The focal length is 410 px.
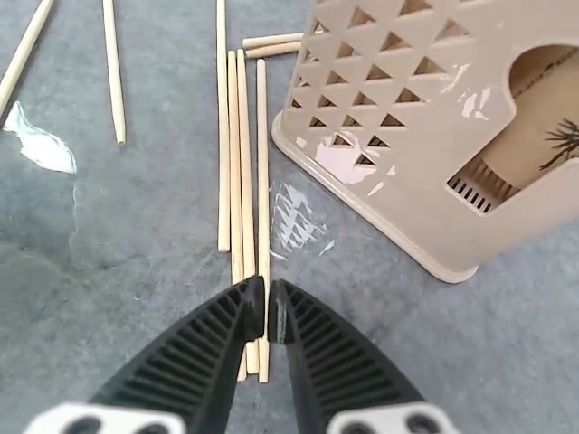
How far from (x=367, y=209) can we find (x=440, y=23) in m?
0.11

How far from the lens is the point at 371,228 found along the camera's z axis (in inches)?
9.02

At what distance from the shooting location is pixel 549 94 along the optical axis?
0.14 metres

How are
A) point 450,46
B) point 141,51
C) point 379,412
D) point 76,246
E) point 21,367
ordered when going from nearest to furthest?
point 379,412
point 450,46
point 21,367
point 76,246
point 141,51

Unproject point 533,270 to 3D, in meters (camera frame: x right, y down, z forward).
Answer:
(0.137, 0.031, 0.239)

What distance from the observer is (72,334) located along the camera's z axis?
0.574 feet

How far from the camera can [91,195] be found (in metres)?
0.20

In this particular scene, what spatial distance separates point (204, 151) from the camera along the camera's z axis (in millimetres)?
228

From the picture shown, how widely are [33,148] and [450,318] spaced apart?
23.2 centimetres

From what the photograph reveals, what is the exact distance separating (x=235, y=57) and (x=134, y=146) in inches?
3.58

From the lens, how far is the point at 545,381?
0.689 ft

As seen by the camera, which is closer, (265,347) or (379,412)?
(379,412)

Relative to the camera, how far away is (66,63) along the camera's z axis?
0.771 ft

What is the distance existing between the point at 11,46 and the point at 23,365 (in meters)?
0.18

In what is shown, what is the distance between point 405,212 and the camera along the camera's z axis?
0.21m

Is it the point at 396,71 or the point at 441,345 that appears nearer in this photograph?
the point at 396,71

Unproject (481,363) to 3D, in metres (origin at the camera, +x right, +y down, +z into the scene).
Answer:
(0.093, 0.074, 0.207)
